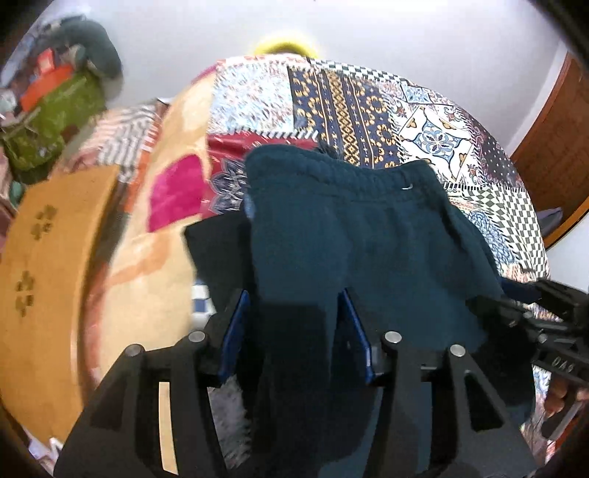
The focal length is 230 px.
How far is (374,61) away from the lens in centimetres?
85.4

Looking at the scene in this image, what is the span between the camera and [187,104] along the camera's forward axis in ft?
0.97

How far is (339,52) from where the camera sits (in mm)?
816

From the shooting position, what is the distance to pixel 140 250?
0.21m

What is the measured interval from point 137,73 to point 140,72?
0.02 meters

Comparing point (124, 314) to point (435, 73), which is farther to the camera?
point (435, 73)

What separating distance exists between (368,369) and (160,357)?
7.3 centimetres

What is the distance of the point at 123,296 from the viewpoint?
0.575 feet

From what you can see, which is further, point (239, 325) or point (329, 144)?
point (329, 144)

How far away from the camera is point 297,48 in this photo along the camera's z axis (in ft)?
2.56

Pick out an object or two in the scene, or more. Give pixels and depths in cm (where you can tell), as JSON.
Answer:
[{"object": "cardboard box", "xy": [48, 264]}, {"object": "wooden door", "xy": [552, 147]}, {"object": "patterned bedspread", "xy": [368, 103], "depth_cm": 33.2}]

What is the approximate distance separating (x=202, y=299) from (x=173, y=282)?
3.4cm

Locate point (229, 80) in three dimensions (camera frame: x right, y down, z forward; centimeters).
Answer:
(-10.4, -24.5, 28.2)

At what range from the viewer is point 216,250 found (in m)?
0.20

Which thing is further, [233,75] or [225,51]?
[225,51]

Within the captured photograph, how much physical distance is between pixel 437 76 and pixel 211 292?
1.51 m

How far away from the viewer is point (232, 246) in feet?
0.67

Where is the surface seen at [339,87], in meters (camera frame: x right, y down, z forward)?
(0.075, -0.257, 0.324)
